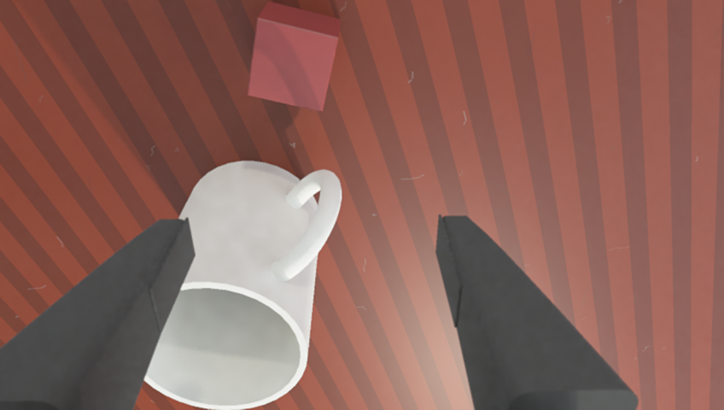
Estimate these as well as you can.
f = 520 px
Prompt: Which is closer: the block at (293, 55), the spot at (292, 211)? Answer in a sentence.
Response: Of the block at (293, 55) and the spot at (292, 211), the lower depth value goes to the block at (293, 55).

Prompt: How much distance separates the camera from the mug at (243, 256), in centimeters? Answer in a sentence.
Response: In camera coordinates, the mug at (243, 256) has a depth of 22.7 centimeters.

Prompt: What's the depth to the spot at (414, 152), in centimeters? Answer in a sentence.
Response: From the lens, the spot at (414, 152) is about 29.7 centimeters away.

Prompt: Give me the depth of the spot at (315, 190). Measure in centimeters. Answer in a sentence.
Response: In camera coordinates, the spot at (315, 190) has a depth of 27.4 centimeters.

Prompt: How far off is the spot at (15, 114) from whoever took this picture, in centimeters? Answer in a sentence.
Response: The camera sees the spot at (15, 114) at a depth of 28.2 centimeters.

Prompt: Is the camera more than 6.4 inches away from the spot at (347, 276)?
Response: Yes.

